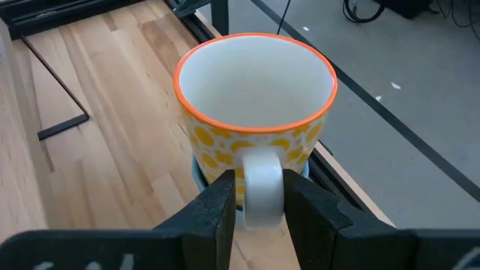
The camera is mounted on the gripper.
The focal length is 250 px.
If a function returns true when its first argument is farther from the camera, does `check(the yellow patterned mug at (256,79), the handle at (262,165))` return true? Answer: yes
Looking from the bottom of the picture upward, is the handle at (262,165) seen earlier than the yellow patterned mug at (256,79)? Answer: yes
